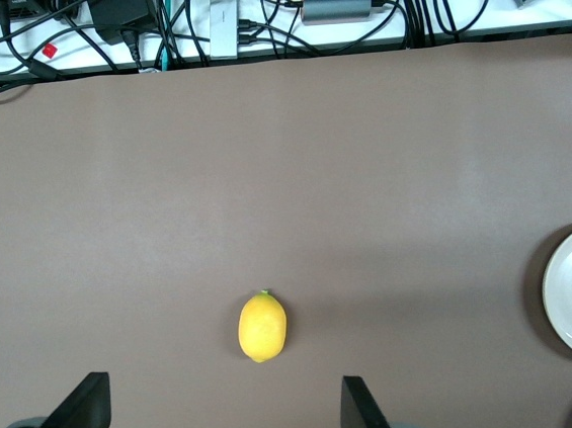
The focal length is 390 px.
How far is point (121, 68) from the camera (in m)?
0.57
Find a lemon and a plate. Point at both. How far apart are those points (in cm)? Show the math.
Lemon: pixel (262, 319), depth ≈ 49.1 cm
Plate: pixel (557, 280), depth ≈ 52.2 cm
Difference in the image plane ≈ 39.9 cm
Depth difference = 52.2 − 49.1 = 3.1 cm
Distance = √(difference in the image plane² + depth difference²) = √(39.9² + 3.1²) = 40.0 cm
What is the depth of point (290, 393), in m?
0.55
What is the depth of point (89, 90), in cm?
56.3
